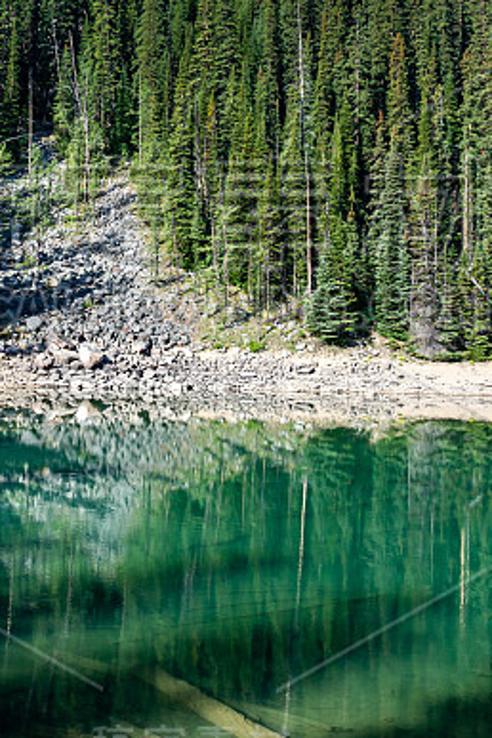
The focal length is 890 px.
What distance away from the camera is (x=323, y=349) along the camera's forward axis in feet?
165

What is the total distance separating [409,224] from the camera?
2164 inches

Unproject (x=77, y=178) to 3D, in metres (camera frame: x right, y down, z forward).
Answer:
(-12.46, -14.05, 64.00)

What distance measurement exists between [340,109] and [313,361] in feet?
71.4

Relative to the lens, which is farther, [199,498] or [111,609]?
[199,498]

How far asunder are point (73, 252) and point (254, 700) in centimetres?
4814

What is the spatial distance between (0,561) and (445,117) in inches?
2106

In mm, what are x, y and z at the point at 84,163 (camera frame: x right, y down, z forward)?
(-12091, -15428, 64969)

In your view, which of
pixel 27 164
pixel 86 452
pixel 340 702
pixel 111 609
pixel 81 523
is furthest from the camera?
pixel 27 164

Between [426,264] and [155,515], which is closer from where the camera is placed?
[155,515]

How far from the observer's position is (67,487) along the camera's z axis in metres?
22.9

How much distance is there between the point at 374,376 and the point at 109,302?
1628cm

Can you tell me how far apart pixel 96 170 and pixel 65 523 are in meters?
49.6

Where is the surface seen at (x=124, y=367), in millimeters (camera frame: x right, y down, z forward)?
(-6209, -166, 45660)

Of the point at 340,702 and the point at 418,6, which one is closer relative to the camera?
the point at 340,702

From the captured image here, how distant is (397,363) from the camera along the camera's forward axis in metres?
49.8

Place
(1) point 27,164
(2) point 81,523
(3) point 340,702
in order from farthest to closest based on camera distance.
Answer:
(1) point 27,164 → (2) point 81,523 → (3) point 340,702

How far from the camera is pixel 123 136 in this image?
225 ft

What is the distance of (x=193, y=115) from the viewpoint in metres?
62.4

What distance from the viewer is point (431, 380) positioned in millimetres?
46907

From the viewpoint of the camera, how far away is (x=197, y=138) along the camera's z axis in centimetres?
6075

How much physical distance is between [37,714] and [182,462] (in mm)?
16772

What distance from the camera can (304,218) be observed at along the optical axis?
53.5 m
